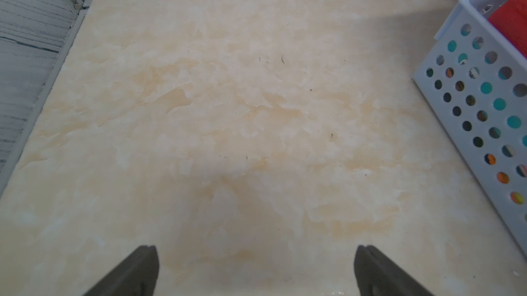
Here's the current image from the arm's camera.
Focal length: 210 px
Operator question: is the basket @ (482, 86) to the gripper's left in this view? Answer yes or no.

No

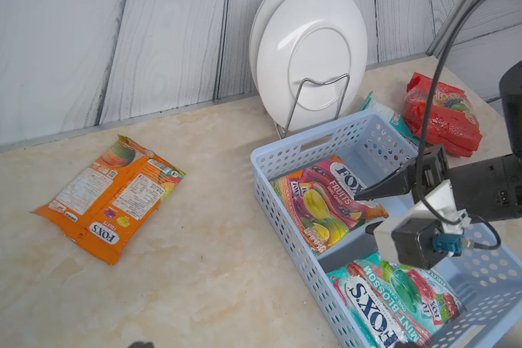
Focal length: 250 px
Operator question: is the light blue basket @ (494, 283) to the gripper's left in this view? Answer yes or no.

No

